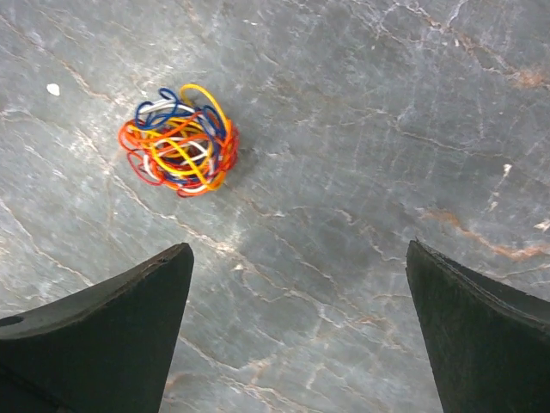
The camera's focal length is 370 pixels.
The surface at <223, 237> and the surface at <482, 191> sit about 172 millimeters from each other.
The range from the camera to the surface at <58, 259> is 256 millimeters.
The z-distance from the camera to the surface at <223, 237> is 248 millimeters.
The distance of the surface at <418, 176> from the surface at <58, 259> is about 244 millimeters.
